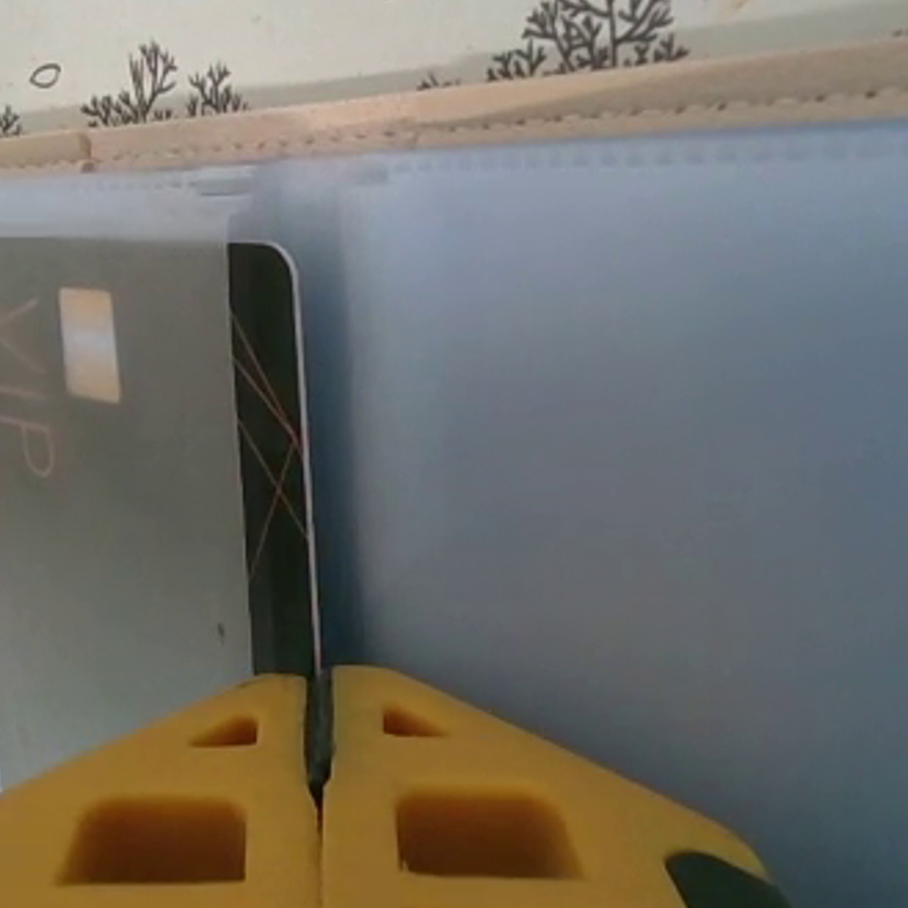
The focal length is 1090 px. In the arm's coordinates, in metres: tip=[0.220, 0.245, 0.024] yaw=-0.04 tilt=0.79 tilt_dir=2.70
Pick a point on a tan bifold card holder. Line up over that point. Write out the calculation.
Tan bifold card holder: pixel (699, 503)
Spot straight below the gripper: (392, 690)
Error right in the picture ~ 0.027 m
Error up in the picture ~ 0.024 m
Picture right, in the arm's axes = (cos(yaw), sin(yaw)) = (cos(-0.04), sin(-0.04)) = (0.999, -0.040)
Picture up, in the arm's axes = (-sin(yaw), cos(yaw)) = (0.040, 0.999)
Move = error right * picture right + error up * picture up = 0.027 * (0.999, -0.040) + 0.024 * (0.040, 0.999) = (0.028, 0.023) m
Goal = tip + move = (0.220, 0.245) + (0.028, 0.023) = (0.248, 0.268) m
Distance to move = sqrt(0.028**2 + 0.023**2) = 0.036 m
Already lined up (within 0.02 m)? 0.036 >= 0.02, so no
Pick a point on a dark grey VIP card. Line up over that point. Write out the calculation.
Dark grey VIP card: pixel (266, 476)
Spot straight below the gripper: (392, 690)
Error right in the picture ~ -0.010 m
Error up in the picture ~ 0.020 m
Picture right, in the arm's axes = (cos(yaw), sin(yaw)) = (cos(-0.04), sin(-0.04)) = (0.999, -0.040)
Picture up, in the arm's axes = (-sin(yaw), cos(yaw)) = (0.040, 0.999)
Move = error right * picture right + error up * picture up = -0.010 * (0.999, -0.040) + 0.020 * (0.040, 0.999) = (-0.009, 0.020) m
Goal = tip + move = (0.220, 0.245) + (-0.009, 0.020) = (0.211, 0.265) m
Distance to move = sqrt((-0.009)**2 + 0.020**2) = 0.022 m
Already lined up (within 0.02 m)? 0.022 >= 0.02, so no
